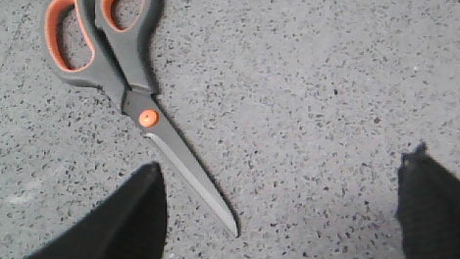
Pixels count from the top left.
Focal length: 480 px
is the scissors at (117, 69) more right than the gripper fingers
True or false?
False
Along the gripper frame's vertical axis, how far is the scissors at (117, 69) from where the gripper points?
3.3 cm down
